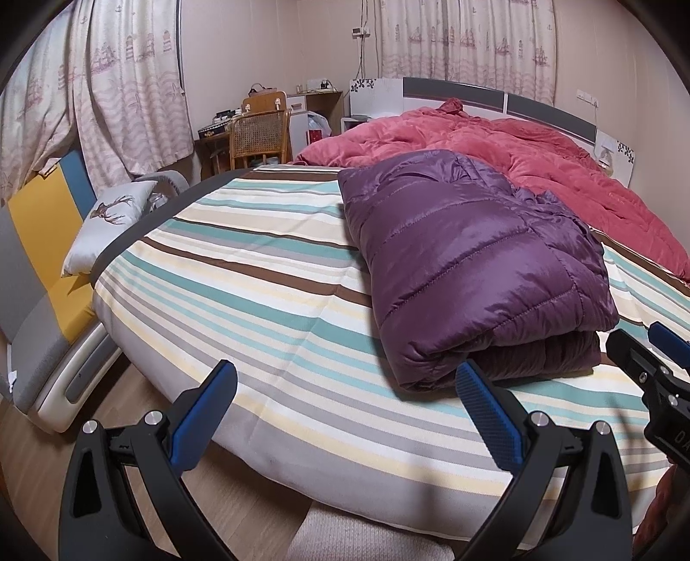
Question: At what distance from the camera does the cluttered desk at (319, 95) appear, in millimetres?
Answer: ~2111 mm.

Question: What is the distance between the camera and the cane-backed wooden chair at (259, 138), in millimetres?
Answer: ~1302 mm.

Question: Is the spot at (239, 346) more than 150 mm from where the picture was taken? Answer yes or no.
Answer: Yes.

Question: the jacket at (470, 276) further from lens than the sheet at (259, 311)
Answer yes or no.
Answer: No.

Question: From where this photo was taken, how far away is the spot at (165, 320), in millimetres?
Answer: ~265 mm.

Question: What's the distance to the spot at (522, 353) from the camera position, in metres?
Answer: ~0.168 m.

